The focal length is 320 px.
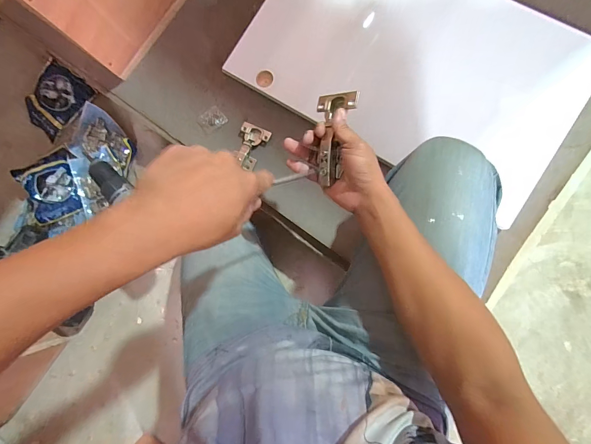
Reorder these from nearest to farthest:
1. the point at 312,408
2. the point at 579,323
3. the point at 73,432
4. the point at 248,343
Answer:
the point at 312,408 → the point at 248,343 → the point at 579,323 → the point at 73,432

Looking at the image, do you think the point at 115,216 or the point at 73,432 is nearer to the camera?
the point at 115,216

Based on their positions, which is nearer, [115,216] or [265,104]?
[115,216]

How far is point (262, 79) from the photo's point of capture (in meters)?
0.642

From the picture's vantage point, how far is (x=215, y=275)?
530 millimetres

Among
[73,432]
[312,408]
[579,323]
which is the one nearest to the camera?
[312,408]

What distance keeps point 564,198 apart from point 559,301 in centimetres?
22.5

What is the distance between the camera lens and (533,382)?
2.086 ft

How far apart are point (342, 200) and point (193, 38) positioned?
522mm

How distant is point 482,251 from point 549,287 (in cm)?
40.4

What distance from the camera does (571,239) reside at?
2.161 ft

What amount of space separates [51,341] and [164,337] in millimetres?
245

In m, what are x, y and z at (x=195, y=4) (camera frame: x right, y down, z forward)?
(-0.213, -0.464, 0.683)

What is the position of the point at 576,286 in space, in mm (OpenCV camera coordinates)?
(570, 130, 652)

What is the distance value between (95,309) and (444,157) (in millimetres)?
810

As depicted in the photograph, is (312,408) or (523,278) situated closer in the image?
(312,408)

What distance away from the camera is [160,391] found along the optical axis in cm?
73.2

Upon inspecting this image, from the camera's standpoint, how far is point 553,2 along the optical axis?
606 mm

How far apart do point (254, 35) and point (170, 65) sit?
0.186 m

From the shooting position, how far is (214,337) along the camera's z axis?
1.513ft

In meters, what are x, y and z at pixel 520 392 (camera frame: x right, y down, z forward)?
(0.190, 0.144, 0.271)

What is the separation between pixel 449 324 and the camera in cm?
31.5

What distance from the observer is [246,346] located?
424 mm
